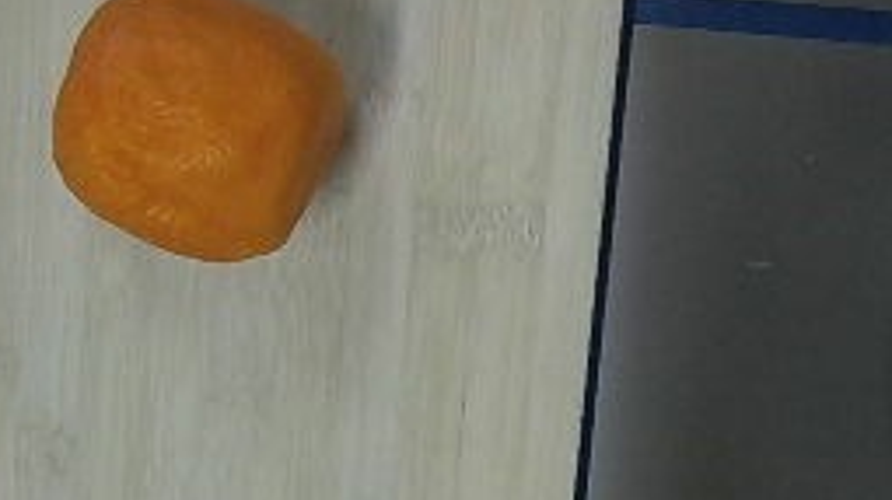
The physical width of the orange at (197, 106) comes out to 7.1 centimetres.
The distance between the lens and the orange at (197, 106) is 41.1 centimetres.
